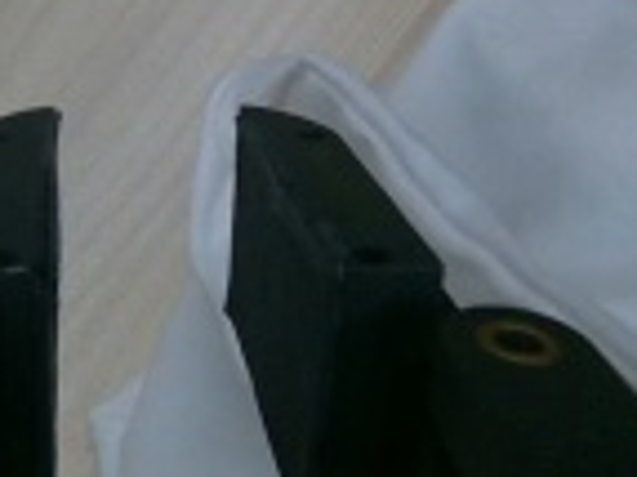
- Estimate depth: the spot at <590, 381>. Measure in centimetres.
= 7.5
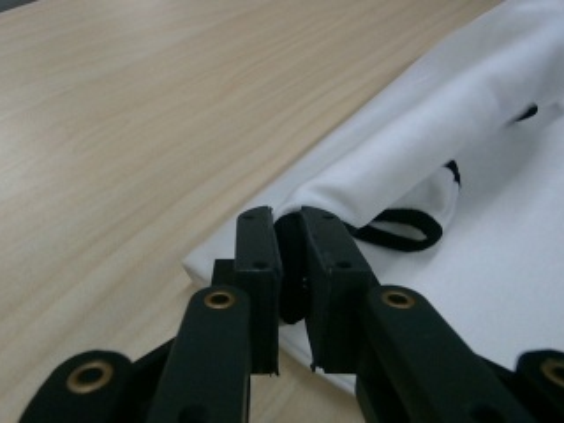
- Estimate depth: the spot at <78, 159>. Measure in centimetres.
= 19.4
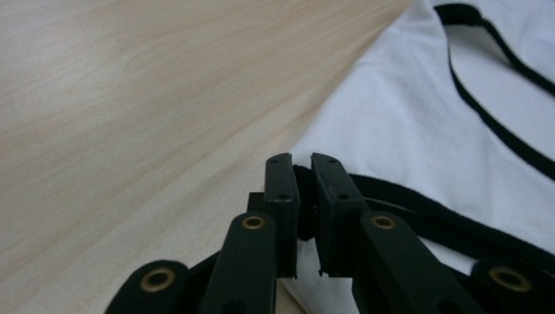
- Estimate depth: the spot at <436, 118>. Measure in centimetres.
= 17.7
